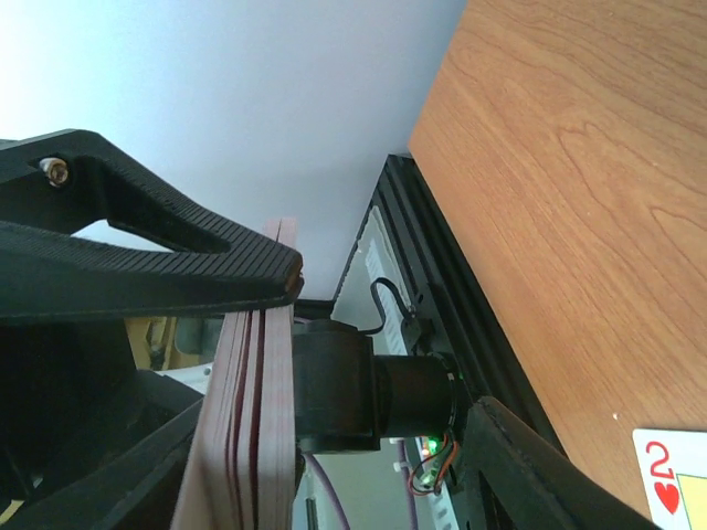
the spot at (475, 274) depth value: 13 inches
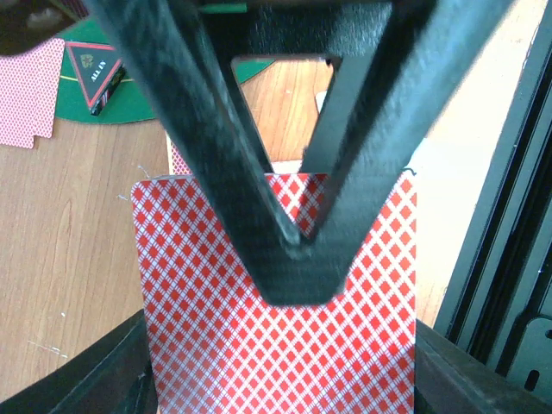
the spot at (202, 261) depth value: 3 inches
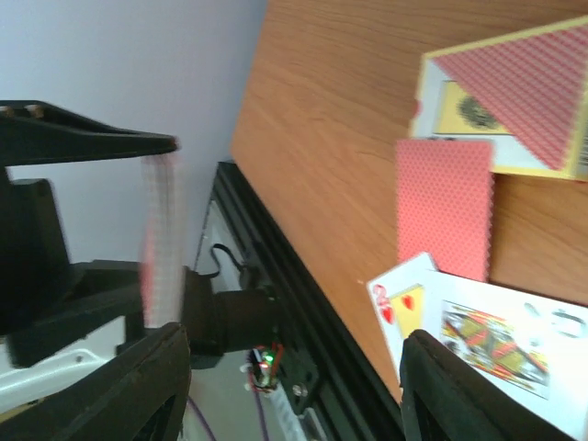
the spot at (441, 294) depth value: 8 inches
